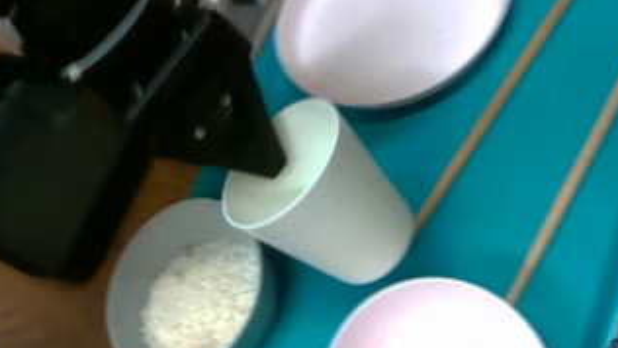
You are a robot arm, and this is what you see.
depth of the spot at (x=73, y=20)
The spot at (x=73, y=20) sits 27 centimetres from the camera.
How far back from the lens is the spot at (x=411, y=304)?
The estimated depth of the spot at (x=411, y=304) from the camera is 36 centimetres.
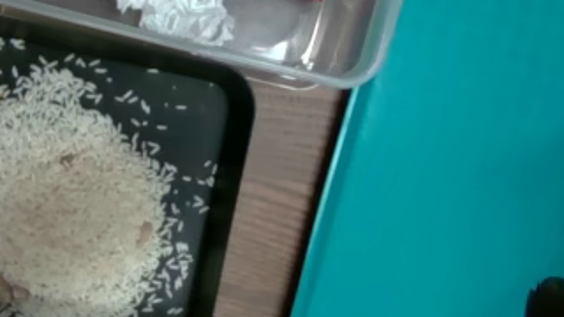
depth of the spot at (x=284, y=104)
The spot at (x=284, y=104) sits 37 centimetres from the camera.
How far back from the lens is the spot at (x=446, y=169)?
The estimated depth of the spot at (x=446, y=169) from the camera is 40 centimetres.
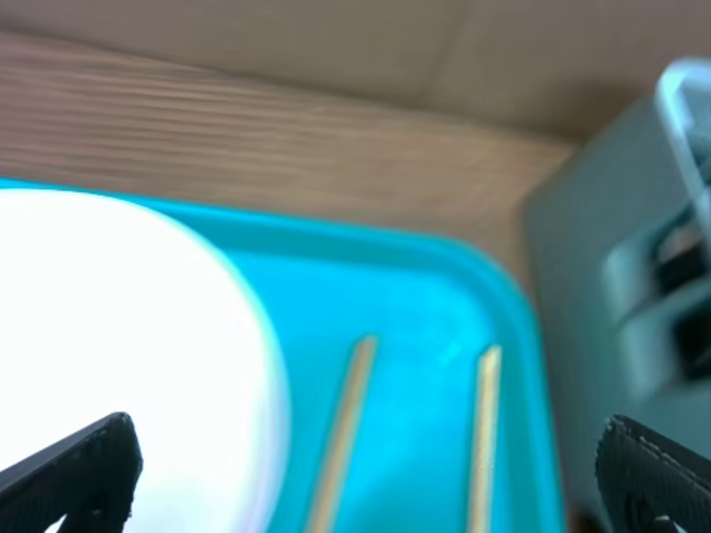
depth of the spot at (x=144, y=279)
The spot at (x=144, y=279) sits 21 centimetres from the camera.
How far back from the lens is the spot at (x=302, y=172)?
The estimated depth of the spot at (x=302, y=172) from the camera is 25 centimetres.
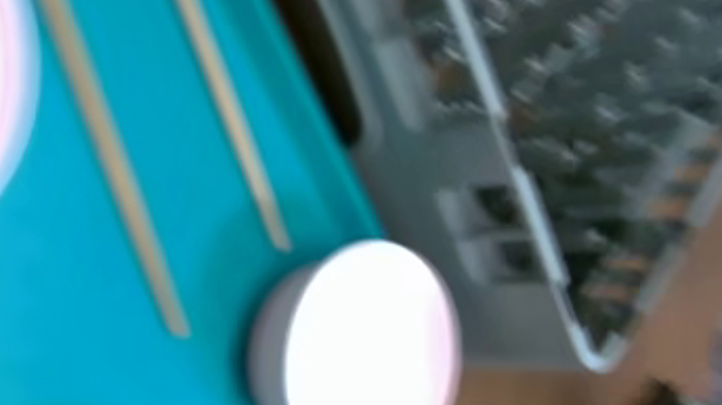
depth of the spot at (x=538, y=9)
The spot at (x=538, y=9) sits 52 centimetres from the camera.
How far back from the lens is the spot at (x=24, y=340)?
The estimated depth of the spot at (x=24, y=340) from the camera is 26 centimetres.
